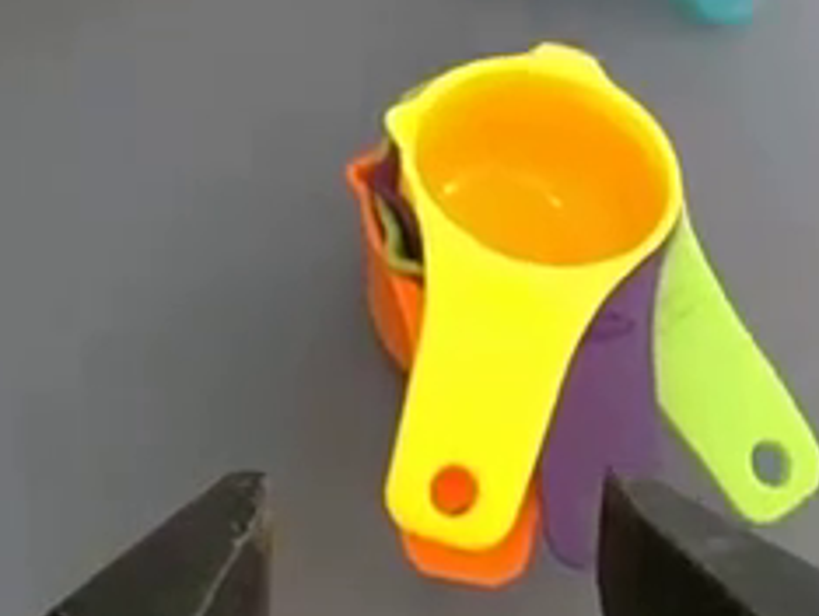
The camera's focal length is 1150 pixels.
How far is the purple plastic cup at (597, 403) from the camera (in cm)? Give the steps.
Actual span ~ 2.3 cm
Opposite edges: (560, 392), (661, 422)
Span in the image = sqrt((661 - 560)**2 + (422 - 392)**2) = 105 px
Distance from the camera = focal length * actual span / span in the image = 1150 * 2.3 / 105 = 25.2 cm
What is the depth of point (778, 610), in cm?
7.7
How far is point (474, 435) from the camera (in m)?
0.25
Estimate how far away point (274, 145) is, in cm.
37.8
